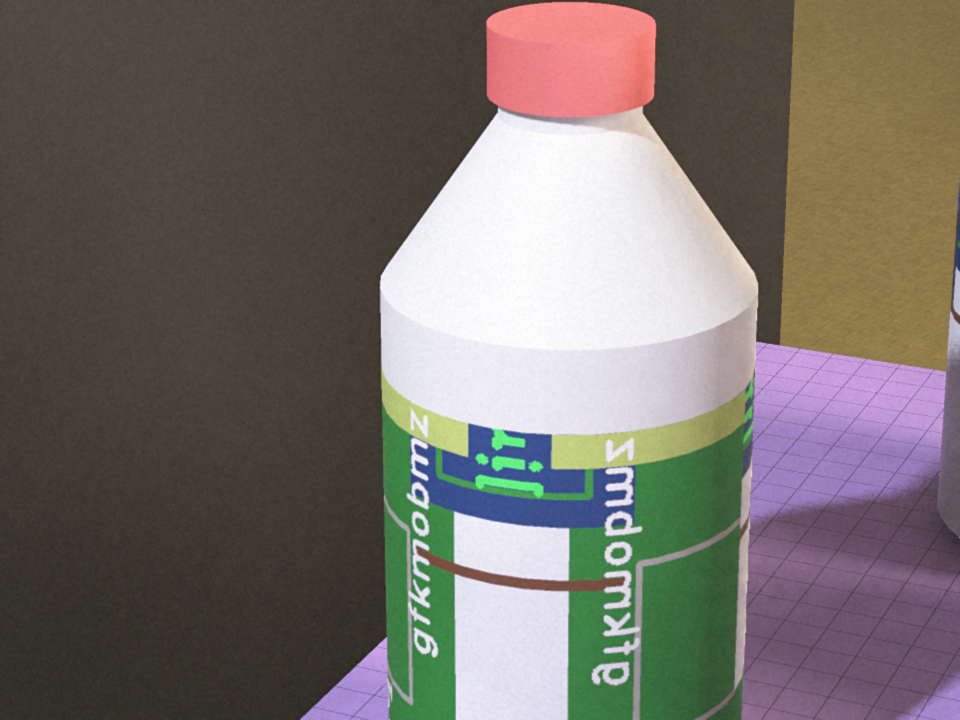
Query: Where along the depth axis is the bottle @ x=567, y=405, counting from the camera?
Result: Roughly 0.442 m.
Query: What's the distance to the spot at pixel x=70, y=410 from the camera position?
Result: Roughly 0.849 m.
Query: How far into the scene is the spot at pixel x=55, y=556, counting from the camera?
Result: Roughly 0.860 m.
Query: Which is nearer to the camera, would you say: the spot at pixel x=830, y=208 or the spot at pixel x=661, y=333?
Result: The spot at pixel x=661, y=333.
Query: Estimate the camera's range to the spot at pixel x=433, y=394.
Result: Roughly 0.453 m.
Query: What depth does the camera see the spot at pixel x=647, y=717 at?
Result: Roughly 0.469 m.
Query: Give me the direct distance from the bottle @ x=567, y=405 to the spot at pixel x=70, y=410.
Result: Roughly 0.434 m.
